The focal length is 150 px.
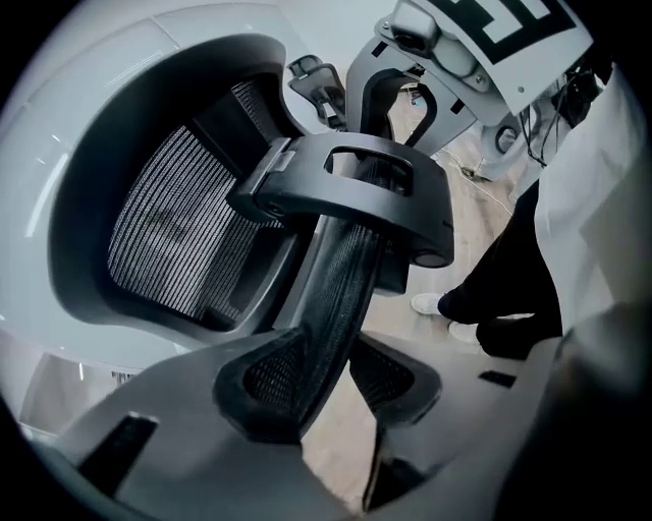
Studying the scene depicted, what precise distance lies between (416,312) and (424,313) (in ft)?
0.142

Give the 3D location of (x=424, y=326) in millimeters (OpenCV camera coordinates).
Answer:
(494, 346, 666)

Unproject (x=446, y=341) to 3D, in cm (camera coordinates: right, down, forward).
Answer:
(59.1, 41.3, 59.0)

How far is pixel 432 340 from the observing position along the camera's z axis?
61.9 centimetres

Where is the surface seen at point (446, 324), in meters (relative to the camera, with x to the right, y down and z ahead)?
(0.604, 0.334, 0.625)

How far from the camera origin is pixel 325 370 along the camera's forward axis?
2.95 inches

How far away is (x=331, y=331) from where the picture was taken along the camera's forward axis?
0.085 meters

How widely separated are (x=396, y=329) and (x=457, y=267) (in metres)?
0.482

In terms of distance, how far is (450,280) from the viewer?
691mm

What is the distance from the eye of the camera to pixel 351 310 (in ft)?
0.275

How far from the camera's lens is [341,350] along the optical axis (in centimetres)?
8.0

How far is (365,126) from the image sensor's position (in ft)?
0.376

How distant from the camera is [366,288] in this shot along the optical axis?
0.085m

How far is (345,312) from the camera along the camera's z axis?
85mm
